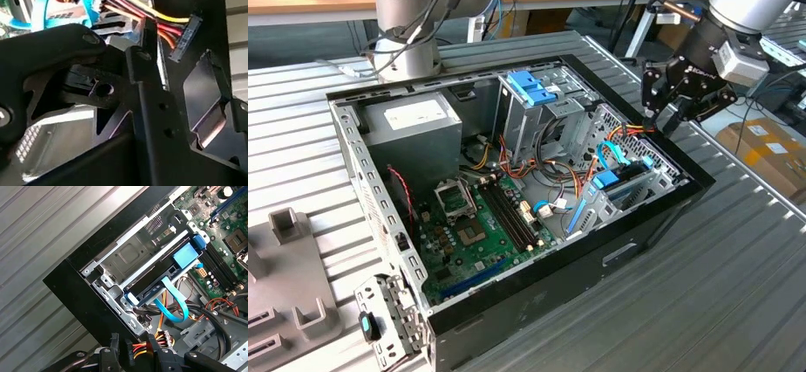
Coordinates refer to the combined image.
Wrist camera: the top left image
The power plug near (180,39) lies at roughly 14.7 cm from the camera.
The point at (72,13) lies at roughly 28.0 cm from the camera.
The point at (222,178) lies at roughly 8.6 cm from the camera.
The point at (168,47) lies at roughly 16.4 cm from the camera.
